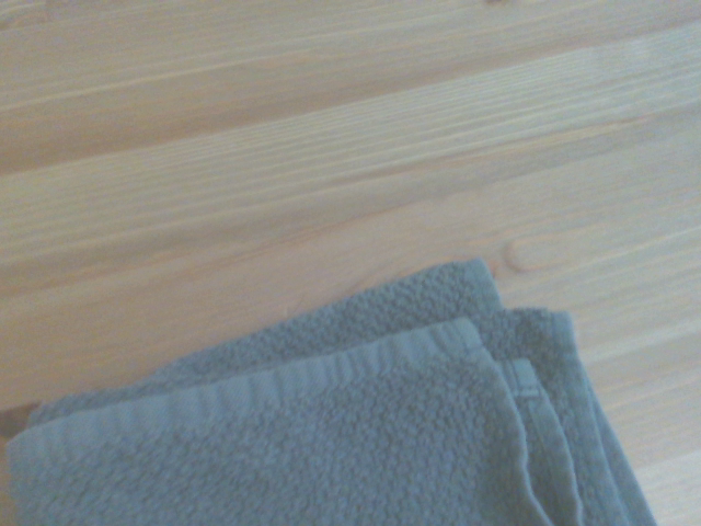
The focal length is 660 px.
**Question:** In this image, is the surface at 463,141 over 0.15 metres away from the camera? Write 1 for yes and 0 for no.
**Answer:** 1

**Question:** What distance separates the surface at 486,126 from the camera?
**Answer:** The camera is 33.9 centimetres from the surface at 486,126.

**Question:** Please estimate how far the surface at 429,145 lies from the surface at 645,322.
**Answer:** I'd say 13.1 centimetres.

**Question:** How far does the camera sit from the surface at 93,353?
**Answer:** Its depth is about 27.5 centimetres.

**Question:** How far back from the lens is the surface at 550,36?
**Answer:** It's roughly 36.4 centimetres from the lens.

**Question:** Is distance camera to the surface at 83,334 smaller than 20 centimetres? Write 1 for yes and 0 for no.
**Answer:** 0

